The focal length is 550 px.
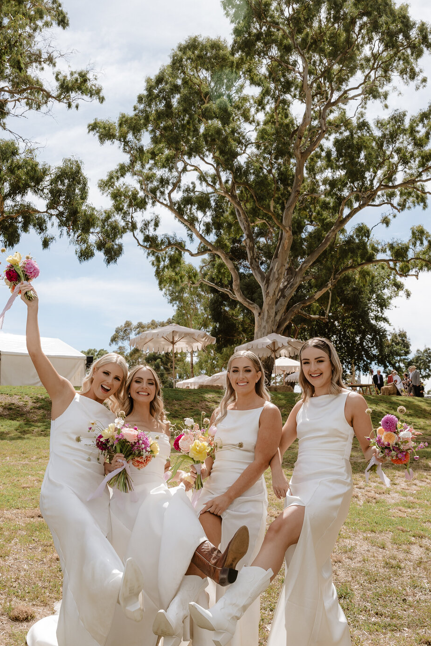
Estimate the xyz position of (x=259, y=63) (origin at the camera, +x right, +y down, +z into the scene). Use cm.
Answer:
(175, -1038, 2206)

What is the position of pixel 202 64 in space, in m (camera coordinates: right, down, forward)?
(-0.48, -9.98, 21.36)

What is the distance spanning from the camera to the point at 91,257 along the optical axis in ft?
64.2

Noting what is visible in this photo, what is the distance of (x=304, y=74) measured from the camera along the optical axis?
21028mm

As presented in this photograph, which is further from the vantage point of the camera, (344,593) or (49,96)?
(49,96)

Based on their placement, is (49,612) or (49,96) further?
(49,96)

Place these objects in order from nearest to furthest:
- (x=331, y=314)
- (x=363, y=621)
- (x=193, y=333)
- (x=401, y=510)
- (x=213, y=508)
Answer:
(x=213, y=508) < (x=363, y=621) < (x=401, y=510) < (x=193, y=333) < (x=331, y=314)

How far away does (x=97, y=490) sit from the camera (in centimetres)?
361

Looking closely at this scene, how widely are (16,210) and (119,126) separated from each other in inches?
229

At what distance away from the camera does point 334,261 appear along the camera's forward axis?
2208 cm

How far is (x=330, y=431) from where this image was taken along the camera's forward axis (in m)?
3.79

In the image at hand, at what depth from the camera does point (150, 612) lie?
11.5 feet

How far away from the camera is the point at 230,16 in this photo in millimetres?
20866

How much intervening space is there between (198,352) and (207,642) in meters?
42.7

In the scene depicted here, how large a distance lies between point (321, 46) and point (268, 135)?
3.65 metres

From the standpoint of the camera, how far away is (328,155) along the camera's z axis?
22581 mm

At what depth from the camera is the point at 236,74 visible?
22.0 m

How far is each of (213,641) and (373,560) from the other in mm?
4086

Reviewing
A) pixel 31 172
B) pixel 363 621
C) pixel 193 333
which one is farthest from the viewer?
pixel 193 333

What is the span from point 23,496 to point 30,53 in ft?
53.8

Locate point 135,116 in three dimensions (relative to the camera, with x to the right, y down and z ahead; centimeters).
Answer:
(-302, -783, 2098)

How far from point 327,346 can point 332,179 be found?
1952cm

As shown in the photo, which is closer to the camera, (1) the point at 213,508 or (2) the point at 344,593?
(1) the point at 213,508
